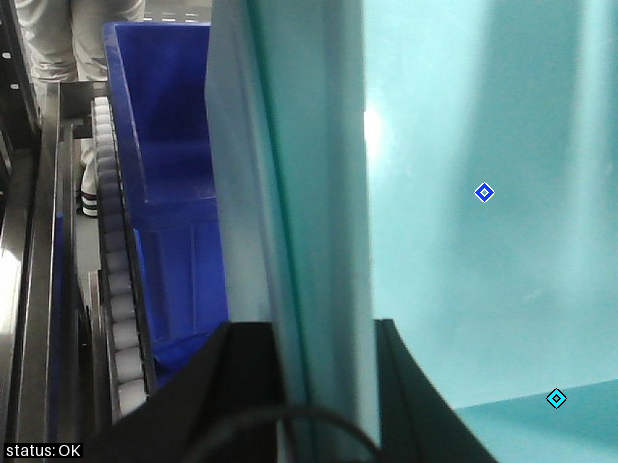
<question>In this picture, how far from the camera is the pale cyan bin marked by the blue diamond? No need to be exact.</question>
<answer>Roughly 208 millimetres.</answer>
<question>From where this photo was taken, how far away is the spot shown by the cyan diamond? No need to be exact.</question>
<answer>Roughly 241 millimetres.</answer>
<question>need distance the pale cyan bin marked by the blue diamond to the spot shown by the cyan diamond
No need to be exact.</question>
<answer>Roughly 118 millimetres.</answer>
